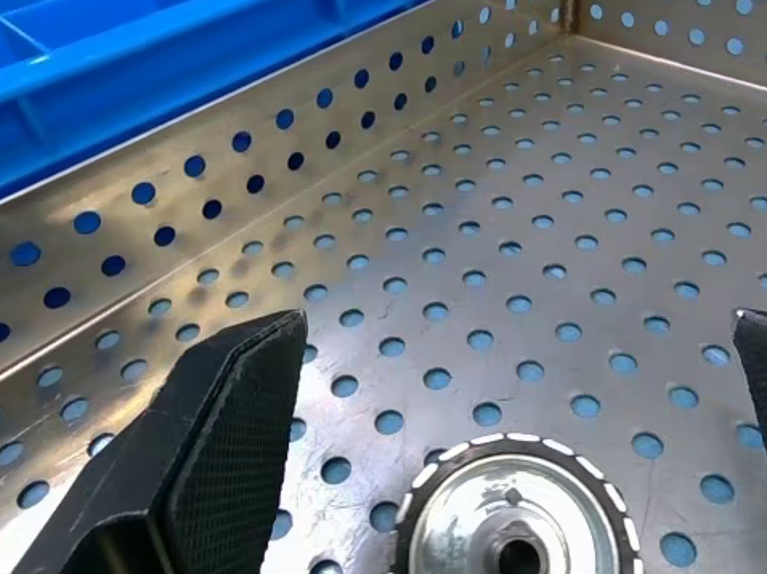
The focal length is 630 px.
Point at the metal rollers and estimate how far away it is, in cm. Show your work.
Position in the image: (515, 555)
Opposite edges: (392, 540), (638, 542)
Span in pixels = √((638 − 392)² + (542 − 540)²) = 246 px
Physical span ≈ 4.3 cm
Distance from the camera = focal length × physical span ÷ span in pixels = 630 × 4.3 ÷ 246 = 11.0 cm
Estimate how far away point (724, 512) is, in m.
0.12
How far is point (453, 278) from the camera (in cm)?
17.2
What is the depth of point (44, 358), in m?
0.16
